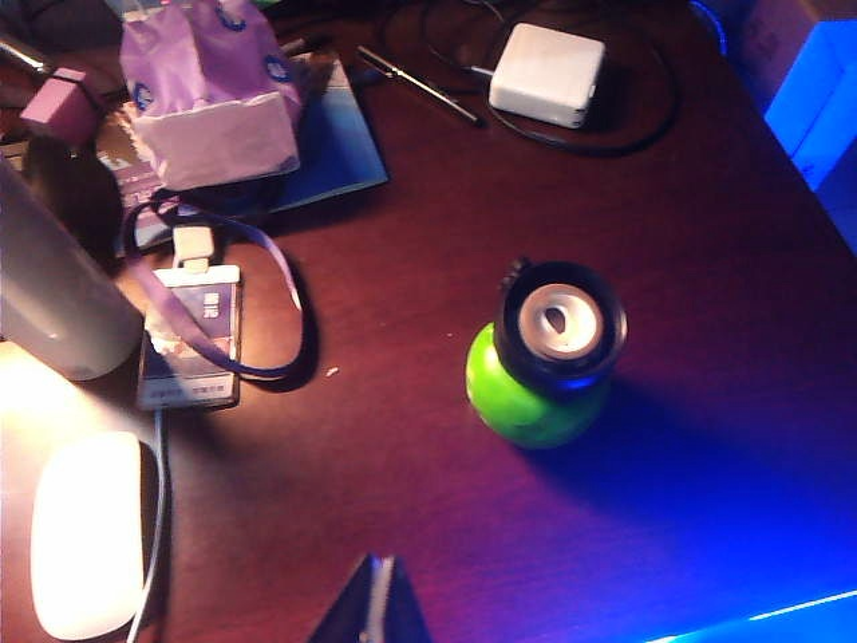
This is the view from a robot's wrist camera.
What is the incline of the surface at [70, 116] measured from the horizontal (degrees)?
~75°.

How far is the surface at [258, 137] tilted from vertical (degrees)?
~3°.

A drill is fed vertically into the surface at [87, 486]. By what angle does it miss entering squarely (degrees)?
~5°.

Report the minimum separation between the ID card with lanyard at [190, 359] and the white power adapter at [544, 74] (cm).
~21.0 centimeters.

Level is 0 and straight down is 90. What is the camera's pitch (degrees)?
~62°.

